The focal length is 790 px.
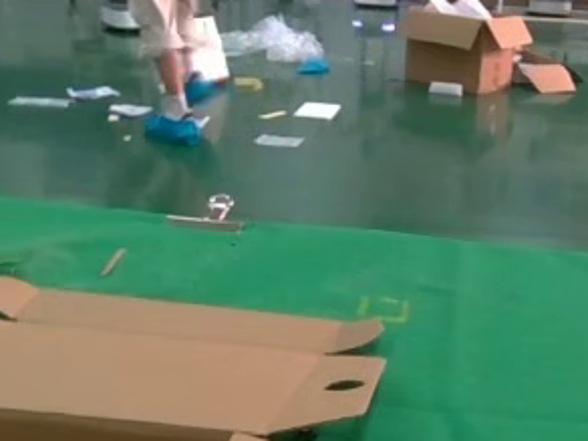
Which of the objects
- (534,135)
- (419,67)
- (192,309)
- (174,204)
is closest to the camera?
(192,309)

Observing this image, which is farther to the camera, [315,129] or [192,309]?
[315,129]

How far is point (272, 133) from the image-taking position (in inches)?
136.82

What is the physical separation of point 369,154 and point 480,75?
1088 millimetres

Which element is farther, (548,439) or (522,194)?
(522,194)

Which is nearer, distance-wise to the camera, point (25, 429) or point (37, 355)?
point (25, 429)

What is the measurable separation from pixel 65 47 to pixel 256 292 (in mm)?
4233

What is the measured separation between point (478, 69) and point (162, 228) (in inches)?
137.02

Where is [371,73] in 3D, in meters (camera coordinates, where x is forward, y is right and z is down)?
(4.313, 0.426, -0.799)

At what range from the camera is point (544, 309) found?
623 mm

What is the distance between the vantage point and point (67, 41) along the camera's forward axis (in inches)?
186.28

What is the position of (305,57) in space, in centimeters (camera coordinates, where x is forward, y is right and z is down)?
(443.9, 7.0, -90.0)

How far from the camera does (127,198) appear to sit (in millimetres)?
2834

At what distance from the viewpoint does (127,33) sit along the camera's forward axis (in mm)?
4914

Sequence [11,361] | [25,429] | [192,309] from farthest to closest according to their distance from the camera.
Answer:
[192,309]
[11,361]
[25,429]

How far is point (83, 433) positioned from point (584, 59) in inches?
188.35

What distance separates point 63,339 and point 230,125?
3039 millimetres

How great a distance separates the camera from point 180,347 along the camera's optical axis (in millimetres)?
548

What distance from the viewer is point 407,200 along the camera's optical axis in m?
2.844

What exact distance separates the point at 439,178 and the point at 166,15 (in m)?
1.255

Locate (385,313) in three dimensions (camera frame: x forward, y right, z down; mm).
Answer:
(624, 73, 74)

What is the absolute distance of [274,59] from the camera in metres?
4.526

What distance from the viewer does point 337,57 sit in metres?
4.583
